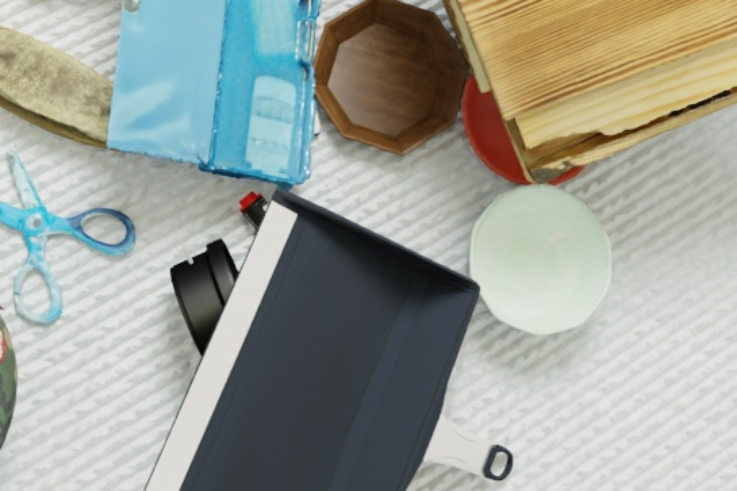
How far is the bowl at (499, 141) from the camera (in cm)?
102.5
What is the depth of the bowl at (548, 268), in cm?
98.4
